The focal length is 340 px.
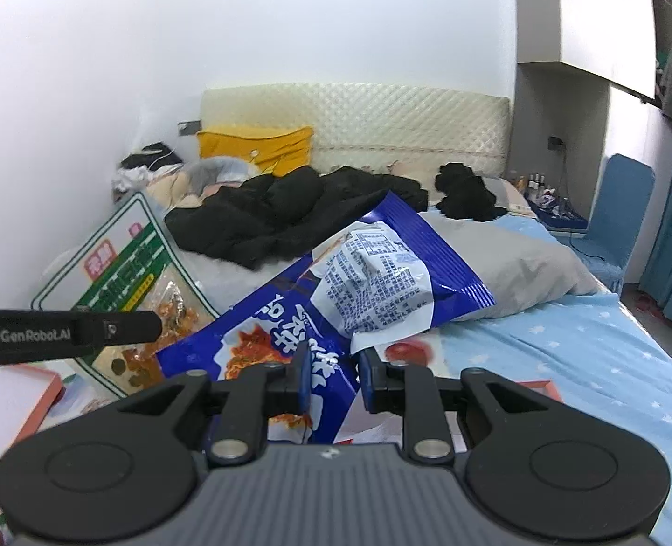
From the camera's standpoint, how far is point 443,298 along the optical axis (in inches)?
5.37

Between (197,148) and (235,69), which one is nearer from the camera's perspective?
(235,69)

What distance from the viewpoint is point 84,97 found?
48.75 inches

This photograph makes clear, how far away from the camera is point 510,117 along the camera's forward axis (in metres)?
1.713

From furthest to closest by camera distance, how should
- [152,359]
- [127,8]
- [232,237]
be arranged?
[127,8] > [232,237] > [152,359]

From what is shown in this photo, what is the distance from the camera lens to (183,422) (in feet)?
0.215

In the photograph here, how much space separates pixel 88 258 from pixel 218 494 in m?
0.158

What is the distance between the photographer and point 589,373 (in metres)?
0.553

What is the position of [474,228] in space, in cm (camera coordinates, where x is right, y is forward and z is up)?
(39.4, 92.7, 12.6)

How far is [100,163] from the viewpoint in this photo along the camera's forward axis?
1.496 meters

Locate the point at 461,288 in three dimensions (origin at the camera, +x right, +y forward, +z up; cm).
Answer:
(5.2, 13.8, -0.7)

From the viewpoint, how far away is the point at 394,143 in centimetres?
181.2

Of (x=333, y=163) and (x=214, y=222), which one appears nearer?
(x=214, y=222)

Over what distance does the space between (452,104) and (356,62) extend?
586 millimetres

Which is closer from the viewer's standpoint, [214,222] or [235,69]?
[214,222]

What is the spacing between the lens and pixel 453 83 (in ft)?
5.594

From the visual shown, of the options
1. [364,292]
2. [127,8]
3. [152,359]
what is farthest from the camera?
[127,8]

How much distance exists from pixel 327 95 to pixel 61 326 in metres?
1.913

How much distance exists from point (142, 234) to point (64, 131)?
1.657 m

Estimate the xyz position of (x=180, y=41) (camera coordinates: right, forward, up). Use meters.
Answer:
(-0.956, 1.631, 1.428)

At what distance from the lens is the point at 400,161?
1845mm

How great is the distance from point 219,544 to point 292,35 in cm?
212.9

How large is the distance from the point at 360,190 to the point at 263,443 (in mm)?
1002
